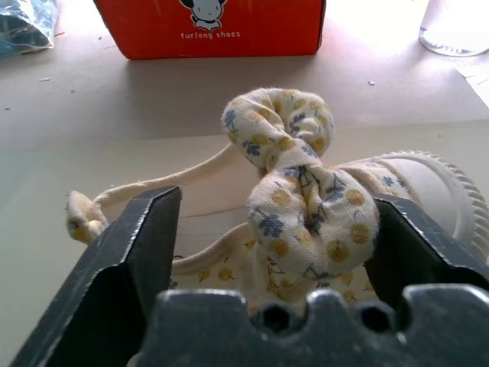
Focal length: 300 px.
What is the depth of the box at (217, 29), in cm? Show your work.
Physical size ≈ 20.8 cm
Opposite edges: (108, 29), (321, 29)
Size in the image = 321 - 108 = 213 px
Distance from the camera = focal length × physical size / size in the image = 300 × 20.8 / 213 = 29.3 cm
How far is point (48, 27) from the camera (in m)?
0.341
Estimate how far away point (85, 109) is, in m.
0.245
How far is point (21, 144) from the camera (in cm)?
21.9
